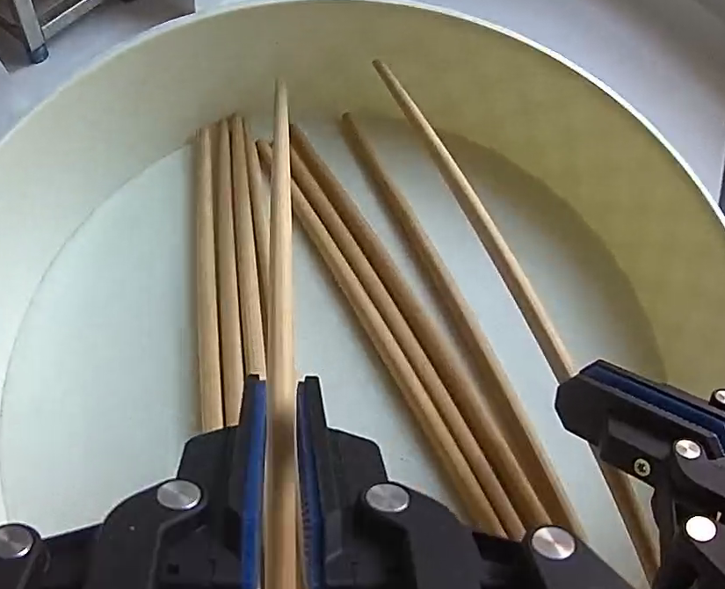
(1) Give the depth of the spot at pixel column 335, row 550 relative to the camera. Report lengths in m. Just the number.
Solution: 0.075
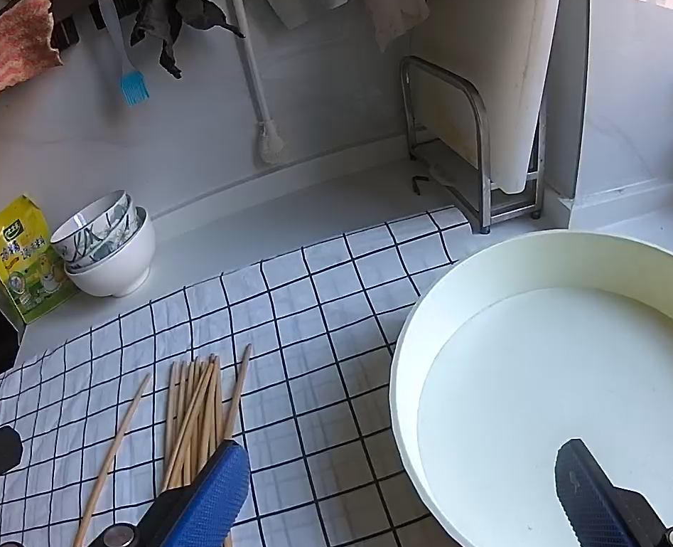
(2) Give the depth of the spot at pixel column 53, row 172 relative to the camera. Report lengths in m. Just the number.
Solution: 0.519
